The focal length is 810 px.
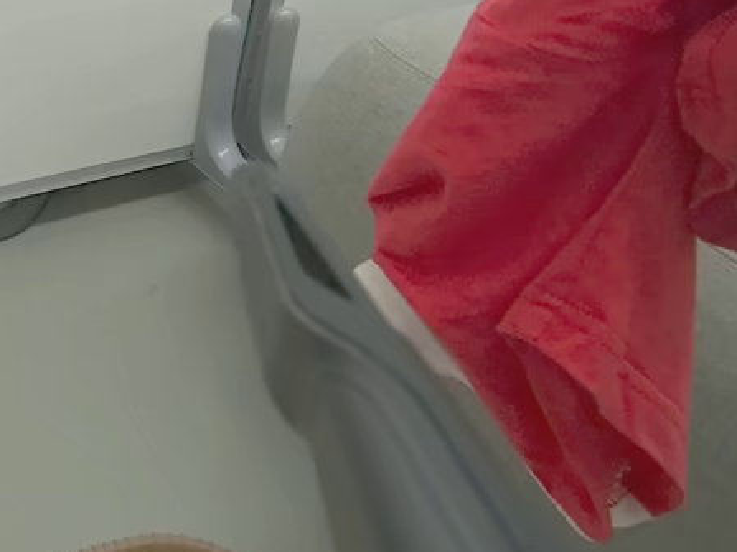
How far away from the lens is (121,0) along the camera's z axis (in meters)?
0.72

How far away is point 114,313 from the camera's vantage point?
783mm

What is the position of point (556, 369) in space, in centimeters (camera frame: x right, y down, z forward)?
(4.4, 2.2, 23.3)

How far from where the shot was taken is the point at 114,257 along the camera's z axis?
843 mm

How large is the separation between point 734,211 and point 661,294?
0.03 meters

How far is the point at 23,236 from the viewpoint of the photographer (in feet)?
2.73

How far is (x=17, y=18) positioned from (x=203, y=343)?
1.171 ft

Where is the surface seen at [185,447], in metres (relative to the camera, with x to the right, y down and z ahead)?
(-0.150, 0.145, 0.693)

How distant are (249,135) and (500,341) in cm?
75.4

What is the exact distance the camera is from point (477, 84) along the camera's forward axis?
22.1 cm

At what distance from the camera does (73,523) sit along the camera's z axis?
60.8cm

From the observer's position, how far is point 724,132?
216mm

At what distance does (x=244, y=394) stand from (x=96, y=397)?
133mm

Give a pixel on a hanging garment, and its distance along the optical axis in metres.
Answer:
[633, 122], 0.230 metres

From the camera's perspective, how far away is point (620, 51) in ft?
0.71
